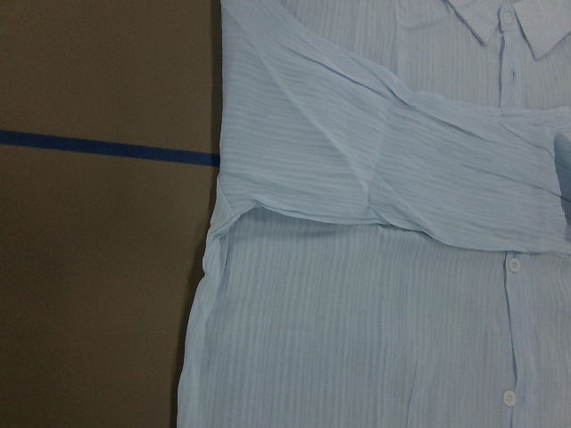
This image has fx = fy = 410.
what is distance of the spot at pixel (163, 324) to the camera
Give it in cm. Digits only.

27.9

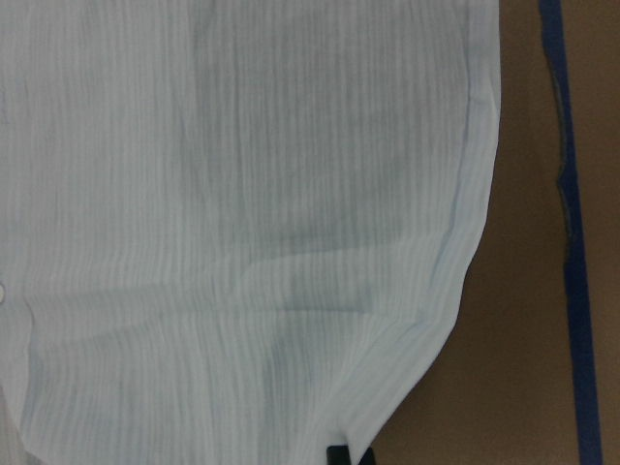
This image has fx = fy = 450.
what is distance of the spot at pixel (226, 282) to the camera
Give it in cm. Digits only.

24.1

